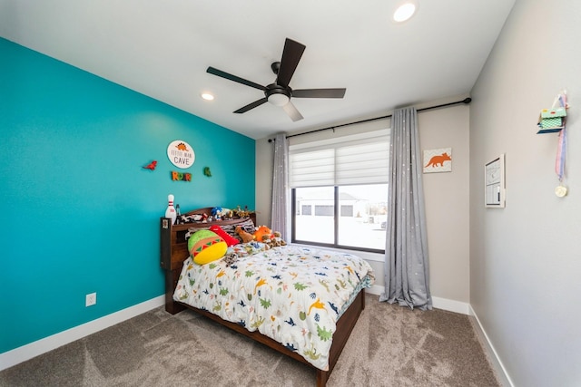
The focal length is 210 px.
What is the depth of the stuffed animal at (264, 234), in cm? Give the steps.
Endpoints: (253, 233), (272, 233)
Physical size ~ 28.0 cm
Apparent size = 272 - 253 = 19 px
Distance from the camera = focal length * physical size / apparent size = 210 * 28.0 / 19 = 309.5 cm
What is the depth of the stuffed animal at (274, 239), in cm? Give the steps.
Endpoints: (263, 242), (281, 234)
Physical size ~ 28.3 cm
Apparent size = sqrt((281 - 263)**2 + (242 - 234)**2) = 20 px
Distance from the camera = focal length * physical size / apparent size = 210 * 28.3 / 20 = 297.1 cm
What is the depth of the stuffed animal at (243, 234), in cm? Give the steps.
Endpoints: (235, 228), (253, 240)
Physical size ~ 32.4 cm
Apparent size = sqrt((253 - 235)**2 + (240 - 228)**2) = 22 px
Distance from the camera = focal length * physical size / apparent size = 210 * 32.4 / 22 = 309.3 cm
